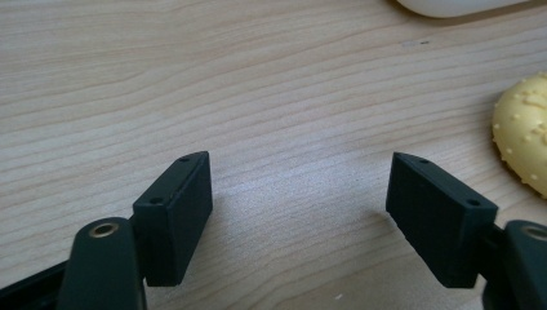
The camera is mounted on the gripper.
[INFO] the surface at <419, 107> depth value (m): 0.135
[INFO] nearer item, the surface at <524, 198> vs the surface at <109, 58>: surface at <524, 198>
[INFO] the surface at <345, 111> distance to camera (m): 0.133
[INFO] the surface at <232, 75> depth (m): 0.142
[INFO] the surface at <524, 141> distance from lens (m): 0.107
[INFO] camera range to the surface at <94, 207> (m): 0.105
